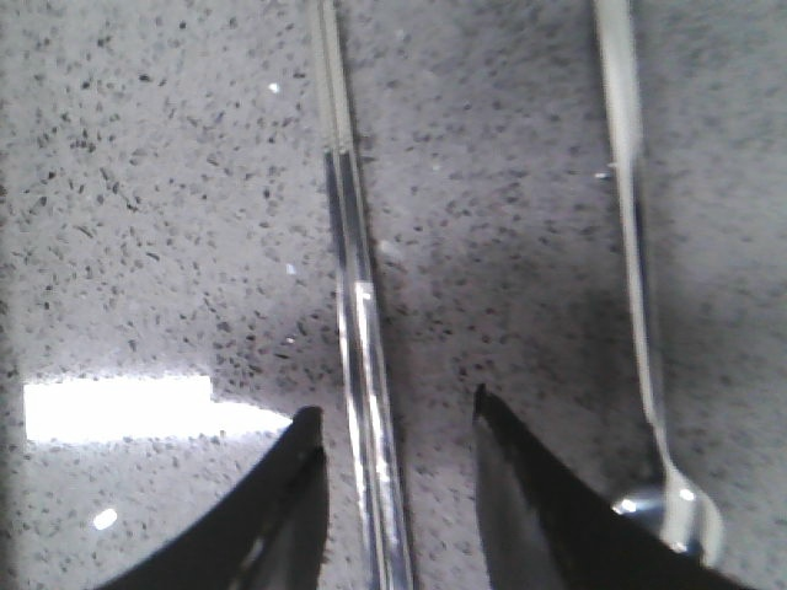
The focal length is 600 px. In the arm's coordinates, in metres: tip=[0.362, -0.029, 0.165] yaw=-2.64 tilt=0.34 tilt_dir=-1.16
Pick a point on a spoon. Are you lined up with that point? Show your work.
Spoon: at (673, 509)
Where the gripper would land: (397, 393)
Error right in the image ≈ 0.077 m
Error up in the image ≈ -0.035 m
Image right, in the arm's axes = (cos(yaw), sin(yaw)) = (cos(-2.64), sin(-2.64)) = (-0.877, -0.481)
Image up, in the arm's axes = (-sin(yaw), cos(yaw)) = (0.481, -0.877)
Move = error right * image right + error up * image up = 0.077 * (-0.877, -0.481) + (-0.035) * (0.481, -0.877) = (-0.084, -0.006) m
New position = tip + move = (0.362, -0.029) + (-0.084, -0.006) = (0.278, -0.035) m
Length of the move = sqrt((-0.084)^2 + (-0.006)^2) = 0.084 m
Lined up (within 0.02 m)? 0.084 >= 0.02, so no
